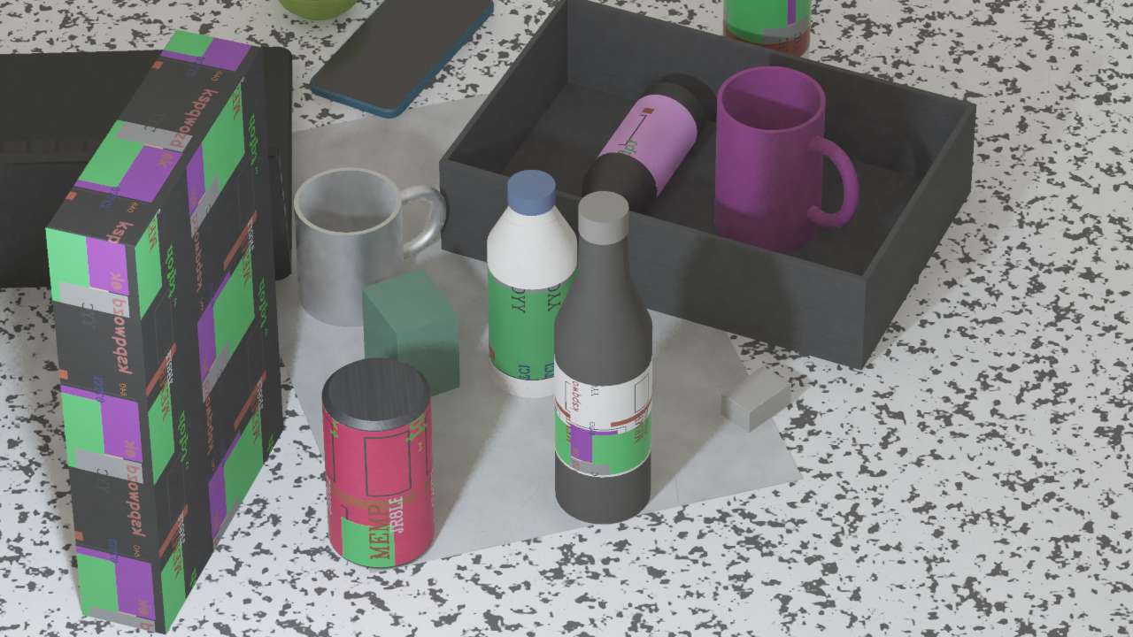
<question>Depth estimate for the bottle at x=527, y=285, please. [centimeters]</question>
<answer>304</answer>
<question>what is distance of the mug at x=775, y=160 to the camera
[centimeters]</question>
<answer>315</answer>
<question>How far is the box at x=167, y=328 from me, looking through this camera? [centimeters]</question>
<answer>282</answer>
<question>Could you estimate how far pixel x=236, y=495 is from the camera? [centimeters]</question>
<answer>301</answer>
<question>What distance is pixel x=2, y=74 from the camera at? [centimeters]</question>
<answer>334</answer>
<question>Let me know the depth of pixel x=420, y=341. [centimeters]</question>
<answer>307</answer>
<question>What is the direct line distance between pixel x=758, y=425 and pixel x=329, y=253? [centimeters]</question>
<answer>30</answer>
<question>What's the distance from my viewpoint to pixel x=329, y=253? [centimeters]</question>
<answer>312</answer>
